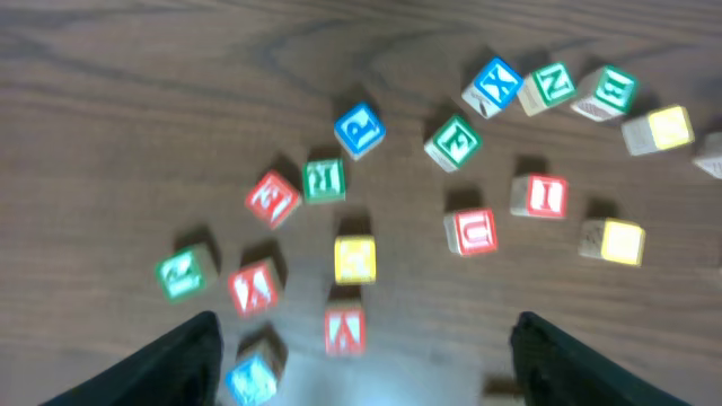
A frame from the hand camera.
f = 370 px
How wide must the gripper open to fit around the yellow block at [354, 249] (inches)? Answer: Something like 1.2 in.
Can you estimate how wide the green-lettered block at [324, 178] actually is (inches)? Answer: My estimate is 1.2 in.
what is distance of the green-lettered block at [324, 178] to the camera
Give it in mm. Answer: About 274 mm from the camera.
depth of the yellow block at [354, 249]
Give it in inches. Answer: It's 10.8 in away.
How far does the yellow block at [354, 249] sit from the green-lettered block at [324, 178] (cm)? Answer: Around 5.8 cm.
